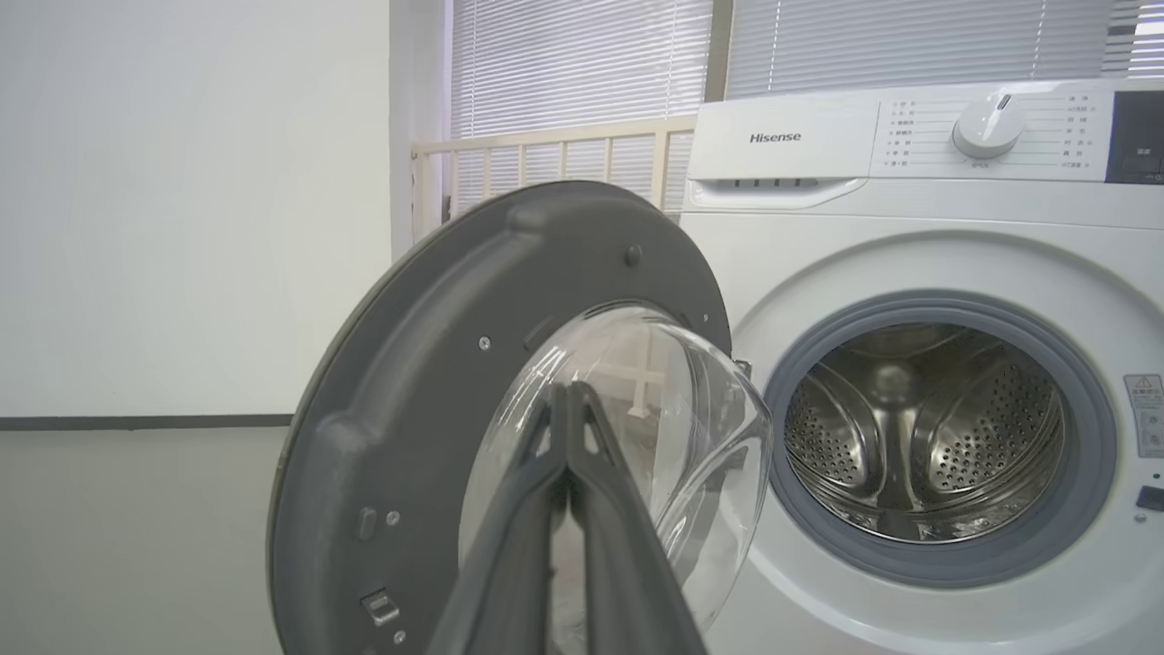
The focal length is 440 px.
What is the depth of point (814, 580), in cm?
56.9
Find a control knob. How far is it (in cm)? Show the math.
Pixel: (989, 127)
Edges: (977, 99), (1000, 155)
Size in pixels = √((1000 - 977)² + (155 - 99)²) = 61 px
Actual size ≈ 5.9 cm
Depth = focal length · actual size / size in pixels = 440 · 5.9 / 61 = 42.6 cm
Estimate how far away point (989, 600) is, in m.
0.48
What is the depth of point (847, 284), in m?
0.51
